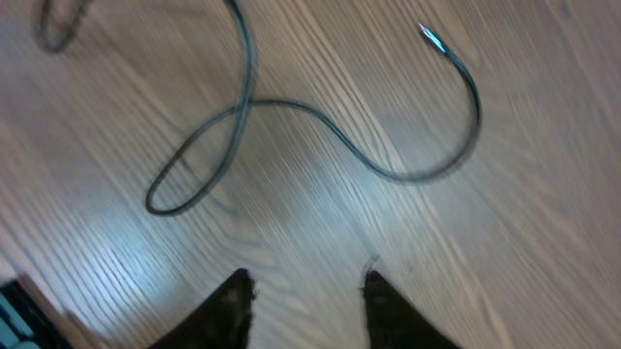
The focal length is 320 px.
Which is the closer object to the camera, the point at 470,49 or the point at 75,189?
the point at 75,189

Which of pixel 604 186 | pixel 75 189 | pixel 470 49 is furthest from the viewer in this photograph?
pixel 604 186

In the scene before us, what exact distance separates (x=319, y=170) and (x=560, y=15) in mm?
292

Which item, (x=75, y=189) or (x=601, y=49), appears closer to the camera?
(x=75, y=189)

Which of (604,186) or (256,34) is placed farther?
(604,186)

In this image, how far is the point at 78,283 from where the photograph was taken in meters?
0.30

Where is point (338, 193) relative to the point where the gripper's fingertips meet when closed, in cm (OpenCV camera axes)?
(2.7, -1.6, 21.5)

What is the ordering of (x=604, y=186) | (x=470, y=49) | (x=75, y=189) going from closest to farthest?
1. (x=75, y=189)
2. (x=470, y=49)
3. (x=604, y=186)

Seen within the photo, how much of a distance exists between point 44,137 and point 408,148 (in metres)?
0.34

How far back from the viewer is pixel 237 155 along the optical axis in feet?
0.98

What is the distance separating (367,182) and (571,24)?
0.875ft

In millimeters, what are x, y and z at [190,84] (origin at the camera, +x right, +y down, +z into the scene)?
(-112, -84, 291)

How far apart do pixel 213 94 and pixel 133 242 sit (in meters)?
0.16

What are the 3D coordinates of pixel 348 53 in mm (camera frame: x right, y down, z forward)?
(36, -116, 302)

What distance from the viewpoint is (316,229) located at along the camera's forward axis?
0.31 m

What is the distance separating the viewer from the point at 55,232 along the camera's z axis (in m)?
0.29

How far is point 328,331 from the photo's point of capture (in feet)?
1.05

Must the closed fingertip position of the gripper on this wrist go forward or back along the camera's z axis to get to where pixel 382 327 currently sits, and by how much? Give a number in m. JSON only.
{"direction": "back", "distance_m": 0.023}

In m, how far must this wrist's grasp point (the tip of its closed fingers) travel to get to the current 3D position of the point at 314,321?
0.25

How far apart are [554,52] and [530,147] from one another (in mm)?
100

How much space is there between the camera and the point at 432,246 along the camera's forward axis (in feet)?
1.06

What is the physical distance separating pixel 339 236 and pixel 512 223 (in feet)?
0.61

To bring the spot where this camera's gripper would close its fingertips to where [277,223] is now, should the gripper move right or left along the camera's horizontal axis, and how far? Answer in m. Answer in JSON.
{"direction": "left", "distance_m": 0.032}

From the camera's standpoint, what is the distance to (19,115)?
0.28 m

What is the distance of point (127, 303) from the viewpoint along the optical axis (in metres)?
0.30

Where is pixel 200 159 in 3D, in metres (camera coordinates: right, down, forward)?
(-0.105, -0.015, 0.297)

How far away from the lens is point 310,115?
30.2 centimetres
